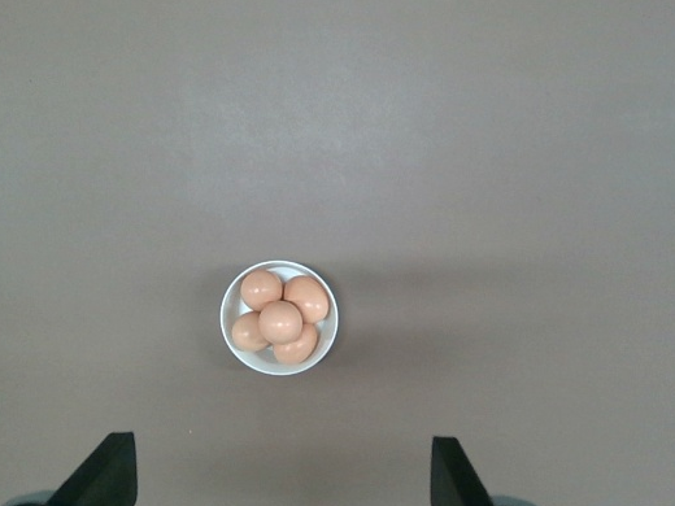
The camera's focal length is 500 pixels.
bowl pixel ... (226, 321)
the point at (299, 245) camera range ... 542 millimeters
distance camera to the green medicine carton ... no green medicine carton visible
